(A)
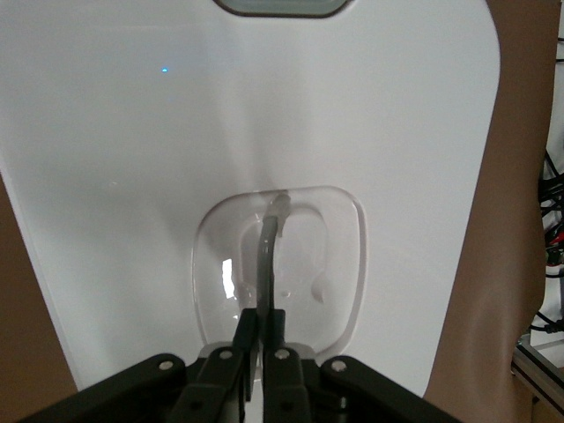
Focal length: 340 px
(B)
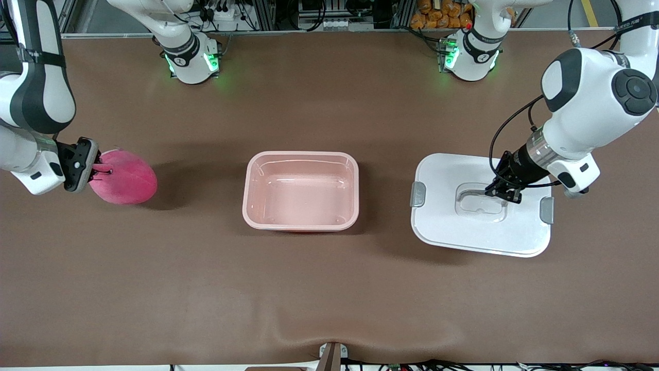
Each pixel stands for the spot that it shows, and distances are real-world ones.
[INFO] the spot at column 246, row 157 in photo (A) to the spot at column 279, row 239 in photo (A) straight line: 46 mm
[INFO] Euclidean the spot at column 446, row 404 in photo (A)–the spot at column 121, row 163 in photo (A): 647 mm
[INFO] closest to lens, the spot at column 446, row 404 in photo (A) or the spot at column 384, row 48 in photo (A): the spot at column 384, row 48 in photo (A)
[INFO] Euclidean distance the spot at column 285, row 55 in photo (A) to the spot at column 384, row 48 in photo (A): 47 mm
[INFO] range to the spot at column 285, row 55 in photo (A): 148 mm
